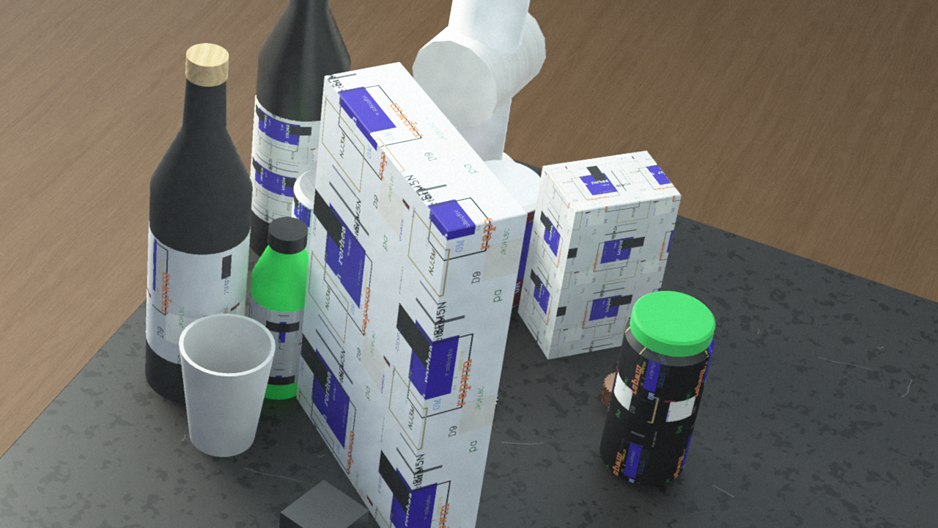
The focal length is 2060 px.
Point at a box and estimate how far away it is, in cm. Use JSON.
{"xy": [405, 300], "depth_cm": 140.9}
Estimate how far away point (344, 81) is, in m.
1.45
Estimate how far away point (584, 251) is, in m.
1.65
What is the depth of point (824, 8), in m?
3.49
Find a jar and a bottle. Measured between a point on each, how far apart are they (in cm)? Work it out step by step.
Jar: at (657, 388), depth ≈ 153.9 cm
Bottle: at (196, 223), depth ≈ 151.0 cm
Difference in the image plane ≈ 36.2 cm
Depth difference = 153.9 - 151.0 = 2.9 cm
Total distance = sqrt(difference in the image plane^2 + depth difference^2) = sqrt(36.2^2 + 2.9^2) = 36.3 cm
